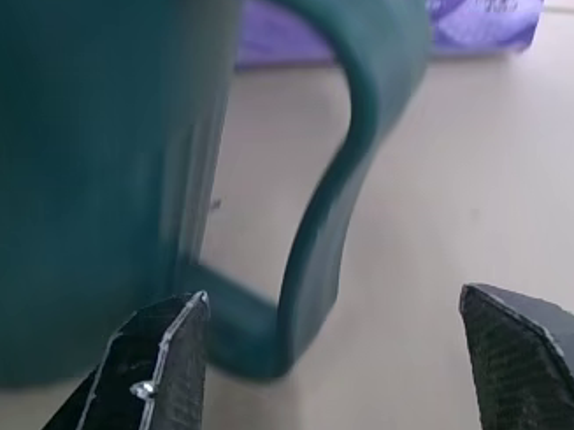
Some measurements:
Which lies at the greater depth: point (351,183) or point (148,269)?
Answer: point (148,269)
Distance of point (153,286) from the lens? Measure in cm.
Answer: approximately 11.4 cm
What distance separates point (313,295) from the camera? Measure in cm.
Answer: approximately 11.7 cm
What's the range from the camera to point (287,409)? Measure in cm.
Answer: approximately 12.2 cm
does point (164,288) sit further than 5.7 cm away from the lens
Write 1 for yes and 0 for no.
Answer: 1
